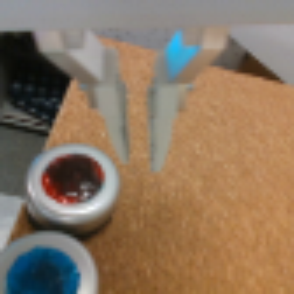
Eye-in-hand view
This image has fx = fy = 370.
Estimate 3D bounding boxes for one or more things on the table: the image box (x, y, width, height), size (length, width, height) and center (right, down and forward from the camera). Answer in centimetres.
1. silver jar with red contents: [28, 144, 91, 90]; [6.4, 6.4, 4.1]; [-5.6, 3.5, 28.0] cm

